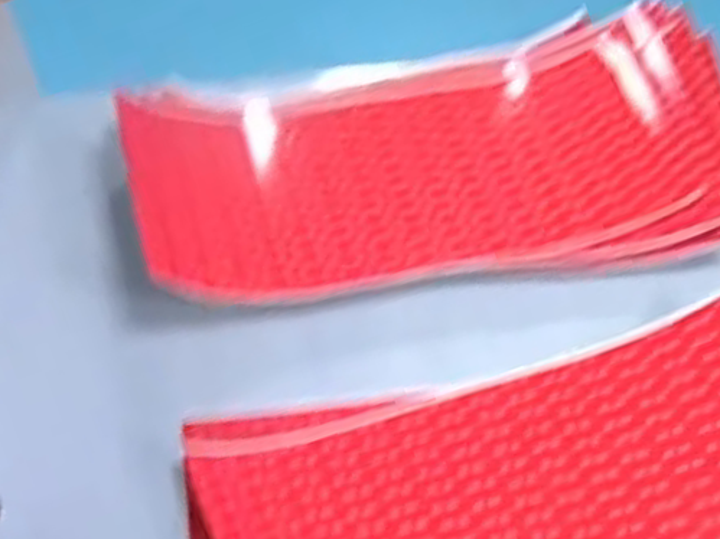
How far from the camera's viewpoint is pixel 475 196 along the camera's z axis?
2.570 ft

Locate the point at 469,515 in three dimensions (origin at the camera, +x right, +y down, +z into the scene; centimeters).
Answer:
(7.3, 16.6, 66.3)

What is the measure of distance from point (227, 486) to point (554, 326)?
31.1cm

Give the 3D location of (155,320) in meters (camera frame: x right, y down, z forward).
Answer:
(-0.150, 0.038, 0.721)

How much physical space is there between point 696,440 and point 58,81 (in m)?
2.37

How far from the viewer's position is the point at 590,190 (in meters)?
0.79

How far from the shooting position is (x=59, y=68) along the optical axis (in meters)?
2.72

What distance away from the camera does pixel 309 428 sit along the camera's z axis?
691 mm

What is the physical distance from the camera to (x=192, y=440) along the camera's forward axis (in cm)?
67.4

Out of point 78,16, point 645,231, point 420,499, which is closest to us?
point 420,499

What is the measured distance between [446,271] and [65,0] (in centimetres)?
220.5

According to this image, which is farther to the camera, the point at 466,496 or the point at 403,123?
the point at 403,123

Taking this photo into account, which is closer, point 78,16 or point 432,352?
point 432,352

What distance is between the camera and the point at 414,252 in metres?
0.75

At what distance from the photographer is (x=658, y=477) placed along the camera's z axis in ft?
2.25

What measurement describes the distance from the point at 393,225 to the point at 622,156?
0.618 feet

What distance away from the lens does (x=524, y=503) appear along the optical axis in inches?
26.37

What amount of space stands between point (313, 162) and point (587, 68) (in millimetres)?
243

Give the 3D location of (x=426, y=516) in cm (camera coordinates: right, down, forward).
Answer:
(4.4, 16.6, 66.0)

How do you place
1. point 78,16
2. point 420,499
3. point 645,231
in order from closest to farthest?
point 420,499 < point 645,231 < point 78,16

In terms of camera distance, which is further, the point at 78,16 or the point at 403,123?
the point at 78,16

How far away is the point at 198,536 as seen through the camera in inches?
24.65

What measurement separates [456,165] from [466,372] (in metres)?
0.17
